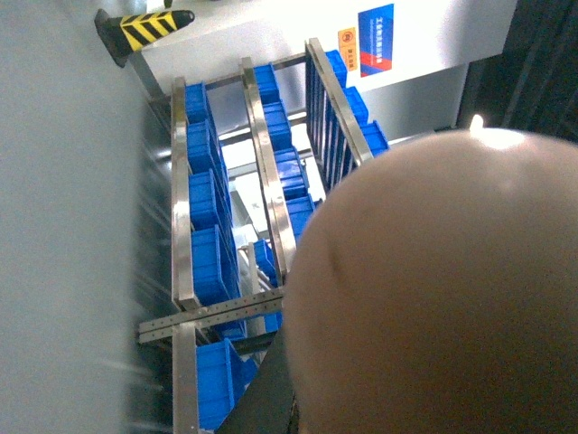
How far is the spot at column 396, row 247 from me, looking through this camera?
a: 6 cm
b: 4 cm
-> a
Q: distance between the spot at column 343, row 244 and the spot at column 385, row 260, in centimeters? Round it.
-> 1 cm.
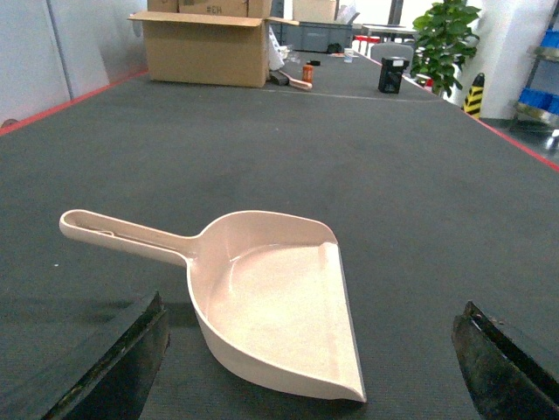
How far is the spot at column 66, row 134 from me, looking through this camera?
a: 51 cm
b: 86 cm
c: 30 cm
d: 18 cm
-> b
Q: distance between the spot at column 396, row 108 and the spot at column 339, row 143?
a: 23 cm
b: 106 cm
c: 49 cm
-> c
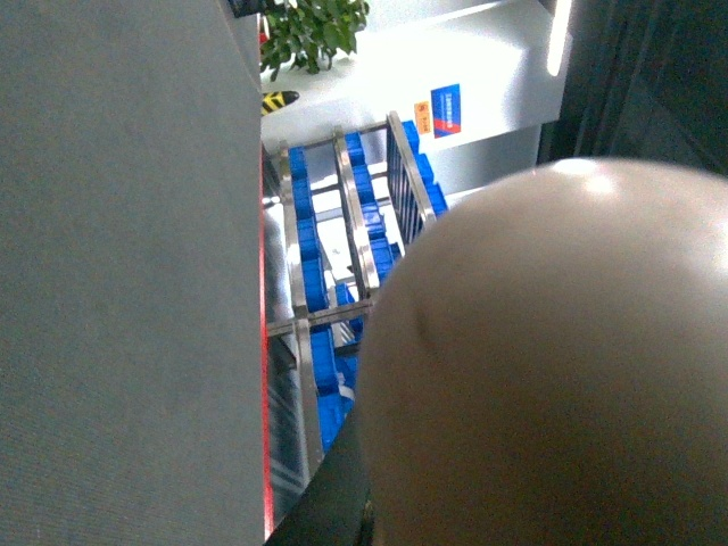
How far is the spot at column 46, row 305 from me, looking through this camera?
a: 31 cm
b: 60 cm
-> a
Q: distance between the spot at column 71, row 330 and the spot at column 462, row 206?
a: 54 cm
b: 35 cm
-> b
